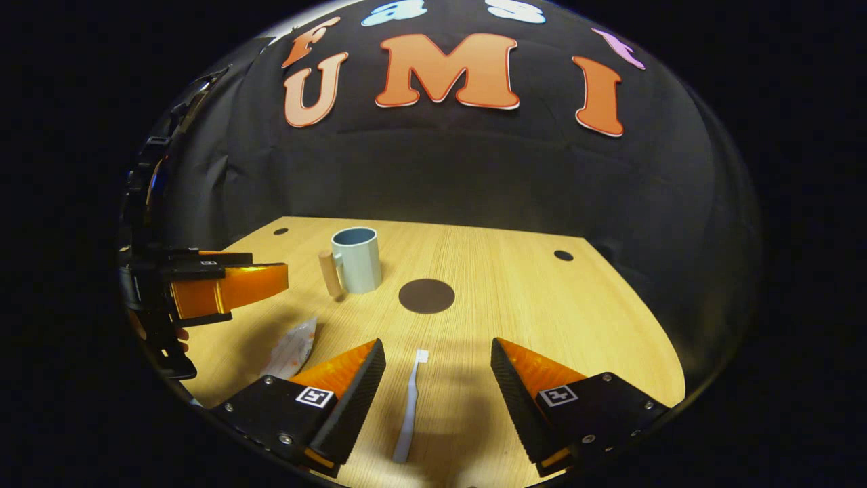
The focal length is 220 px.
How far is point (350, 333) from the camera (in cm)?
25.5
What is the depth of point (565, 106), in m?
0.34
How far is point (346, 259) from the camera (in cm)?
30.3
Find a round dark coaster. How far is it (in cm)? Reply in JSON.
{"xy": [426, 295], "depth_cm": 33.6}
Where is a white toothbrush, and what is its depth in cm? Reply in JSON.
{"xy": [410, 405], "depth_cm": 16.4}
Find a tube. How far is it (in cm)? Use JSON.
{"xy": [291, 348], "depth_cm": 19.9}
